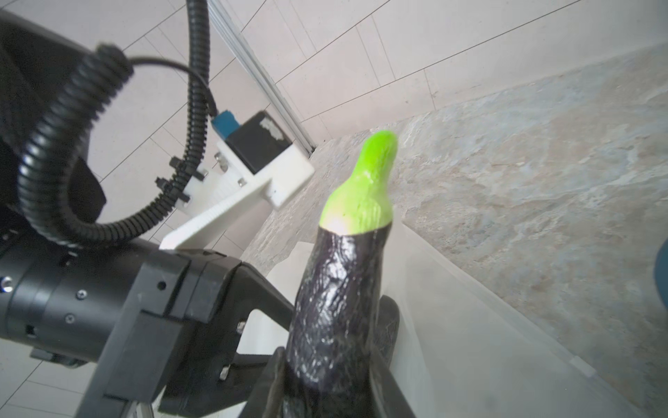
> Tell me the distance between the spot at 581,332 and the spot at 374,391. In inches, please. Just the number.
8.6
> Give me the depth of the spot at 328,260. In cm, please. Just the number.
7.4
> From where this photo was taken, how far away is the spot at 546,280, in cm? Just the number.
21.2
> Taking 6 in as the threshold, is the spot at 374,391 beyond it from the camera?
no
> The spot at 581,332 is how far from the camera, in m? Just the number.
0.181
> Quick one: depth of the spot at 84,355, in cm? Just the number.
10.8
